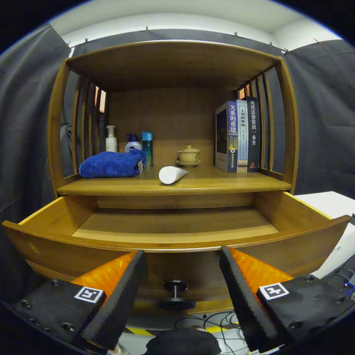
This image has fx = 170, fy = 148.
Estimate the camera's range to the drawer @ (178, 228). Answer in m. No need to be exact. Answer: 0.40 metres.
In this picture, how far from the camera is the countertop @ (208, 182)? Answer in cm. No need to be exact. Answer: 38 centimetres.
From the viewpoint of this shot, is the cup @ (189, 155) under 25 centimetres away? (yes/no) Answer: No.
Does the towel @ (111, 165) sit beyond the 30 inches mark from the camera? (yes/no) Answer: No.
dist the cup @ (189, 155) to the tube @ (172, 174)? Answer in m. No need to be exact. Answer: 0.26 metres.
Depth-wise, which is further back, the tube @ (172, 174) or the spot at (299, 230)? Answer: The tube @ (172, 174).
